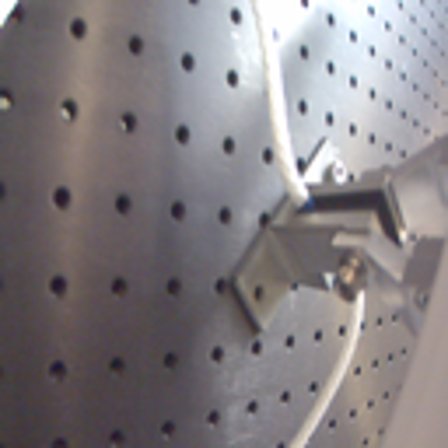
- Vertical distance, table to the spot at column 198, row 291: 0 millimetres.
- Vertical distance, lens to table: 139 millimetres.
